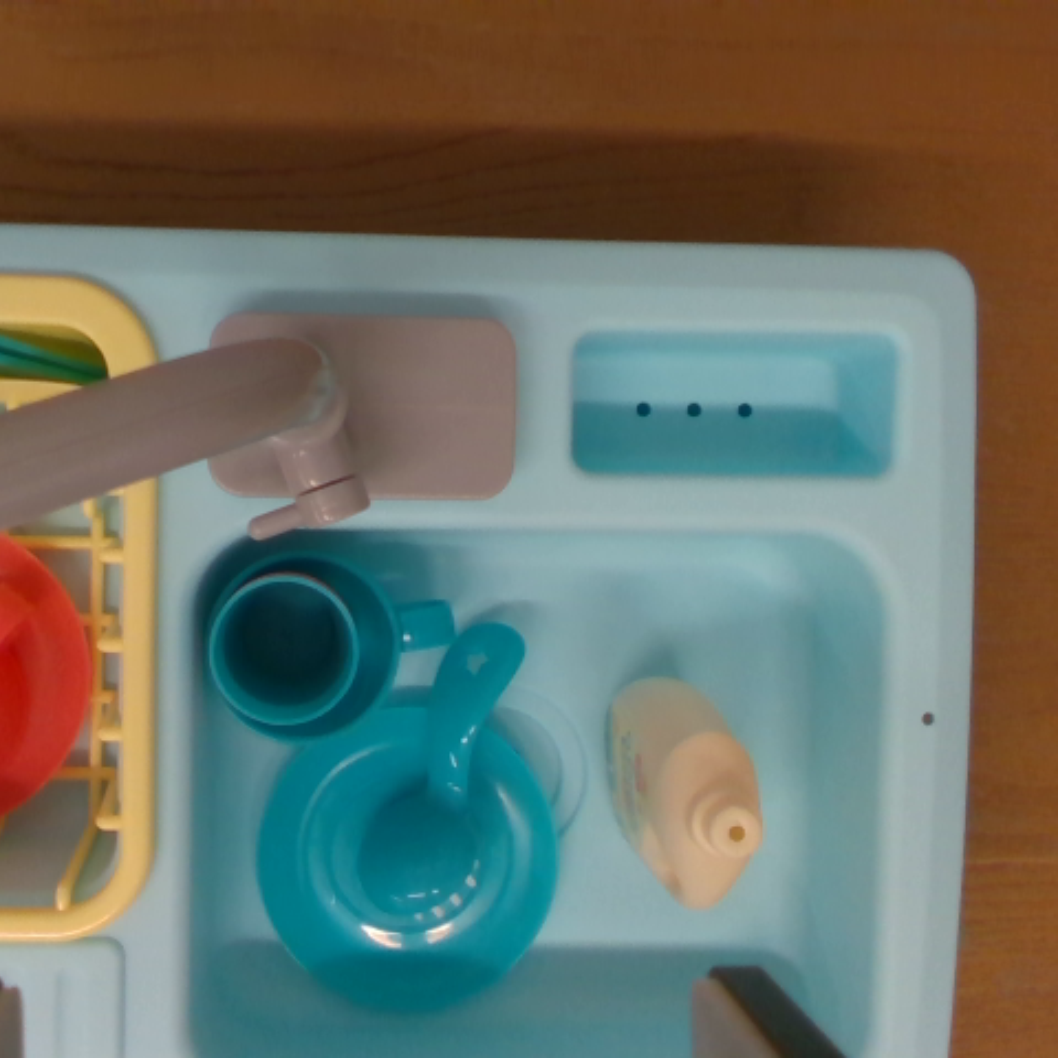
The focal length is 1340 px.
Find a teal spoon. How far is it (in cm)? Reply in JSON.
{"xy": [446, 750], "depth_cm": 42.1}
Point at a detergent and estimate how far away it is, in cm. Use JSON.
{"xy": [679, 790], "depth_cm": 36.2}
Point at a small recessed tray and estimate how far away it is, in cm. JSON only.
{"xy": [728, 408], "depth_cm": 42.3}
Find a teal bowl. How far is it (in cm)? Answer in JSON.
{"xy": [406, 871], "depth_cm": 41.4}
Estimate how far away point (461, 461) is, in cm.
36.2
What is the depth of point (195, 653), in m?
0.379
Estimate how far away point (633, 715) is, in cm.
41.2
